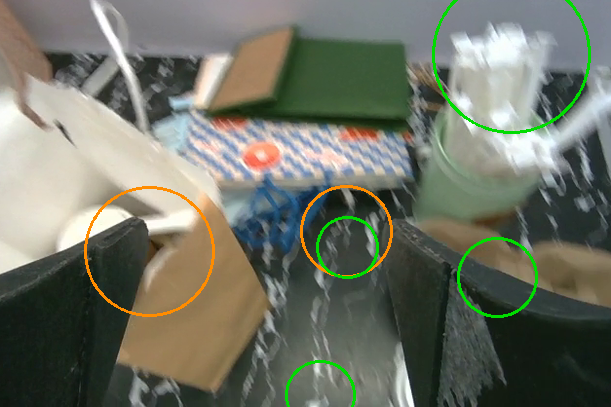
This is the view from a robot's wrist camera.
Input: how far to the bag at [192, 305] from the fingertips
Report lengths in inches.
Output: 7.2 inches
